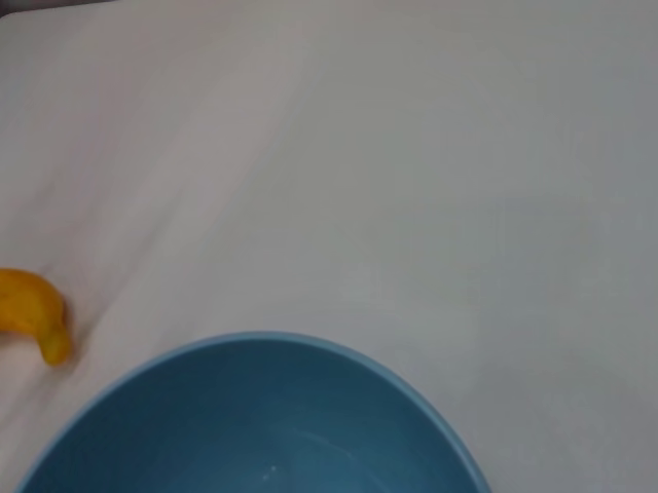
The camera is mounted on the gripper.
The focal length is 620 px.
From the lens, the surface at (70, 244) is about 407 mm away.
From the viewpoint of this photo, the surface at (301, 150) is 388 mm away.
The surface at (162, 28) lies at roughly 577 mm from the camera.
